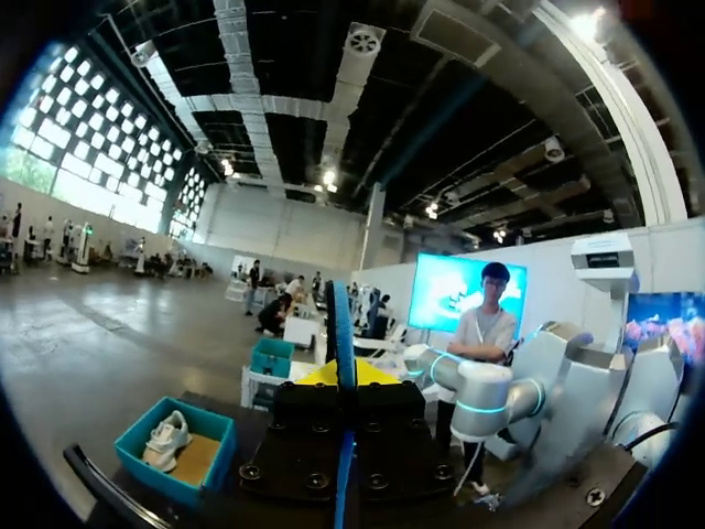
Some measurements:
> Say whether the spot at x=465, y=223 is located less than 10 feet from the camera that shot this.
No.
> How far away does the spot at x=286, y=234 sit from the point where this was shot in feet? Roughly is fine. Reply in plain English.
Its depth is about 26 feet.
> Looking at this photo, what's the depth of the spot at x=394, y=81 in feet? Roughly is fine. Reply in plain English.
Close to 9 feet.
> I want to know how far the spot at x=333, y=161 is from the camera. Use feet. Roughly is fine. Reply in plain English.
About 18 feet.
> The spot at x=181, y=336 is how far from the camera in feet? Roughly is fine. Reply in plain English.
Close to 10 feet.
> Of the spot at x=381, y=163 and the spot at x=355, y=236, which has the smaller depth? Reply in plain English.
The spot at x=381, y=163.
